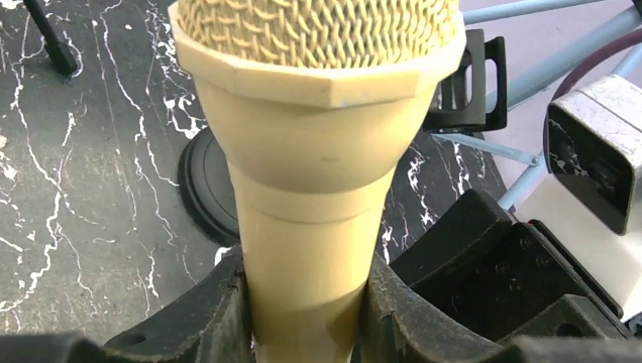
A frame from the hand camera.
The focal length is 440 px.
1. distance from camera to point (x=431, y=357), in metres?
In this image, the depth of point (x=431, y=357) is roughly 0.056 m.
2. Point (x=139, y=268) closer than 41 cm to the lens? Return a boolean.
true
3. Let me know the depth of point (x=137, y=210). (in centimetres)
Point (x=137, y=210) lies at roughly 30.2 cm from the camera.
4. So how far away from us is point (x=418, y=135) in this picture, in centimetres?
Point (x=418, y=135) is at a depth of 59.4 cm.
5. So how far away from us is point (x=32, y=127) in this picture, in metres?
The distance from the camera to point (x=32, y=127) is 0.280 m.
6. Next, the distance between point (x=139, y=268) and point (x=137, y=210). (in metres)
distance from point (x=139, y=268) to point (x=137, y=210) is roughly 0.042 m
